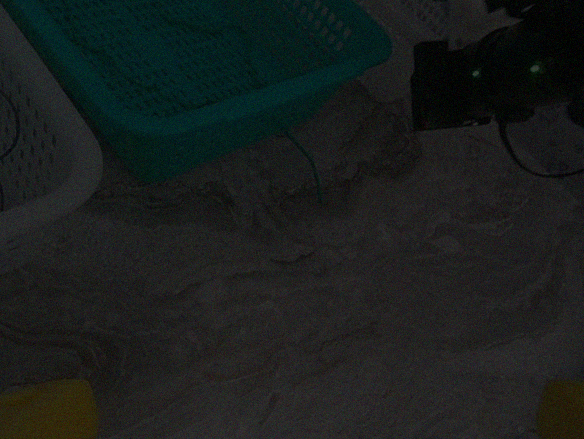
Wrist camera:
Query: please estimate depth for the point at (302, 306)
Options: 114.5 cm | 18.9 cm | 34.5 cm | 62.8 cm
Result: 34.5 cm
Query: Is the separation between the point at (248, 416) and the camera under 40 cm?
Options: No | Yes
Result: Yes
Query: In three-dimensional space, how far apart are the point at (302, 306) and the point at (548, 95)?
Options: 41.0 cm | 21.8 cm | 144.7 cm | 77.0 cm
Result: 21.8 cm
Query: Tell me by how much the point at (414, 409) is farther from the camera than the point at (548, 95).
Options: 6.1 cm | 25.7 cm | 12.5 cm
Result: 6.1 cm
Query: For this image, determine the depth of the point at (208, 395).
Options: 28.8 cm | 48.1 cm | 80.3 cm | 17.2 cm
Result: 28.8 cm
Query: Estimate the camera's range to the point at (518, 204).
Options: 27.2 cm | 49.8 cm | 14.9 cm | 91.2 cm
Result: 49.8 cm
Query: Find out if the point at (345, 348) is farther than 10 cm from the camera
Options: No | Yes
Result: Yes
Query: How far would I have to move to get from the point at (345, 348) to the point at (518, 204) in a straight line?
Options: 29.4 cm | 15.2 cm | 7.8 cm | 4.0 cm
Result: 29.4 cm
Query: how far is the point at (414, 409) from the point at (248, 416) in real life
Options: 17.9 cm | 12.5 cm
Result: 12.5 cm
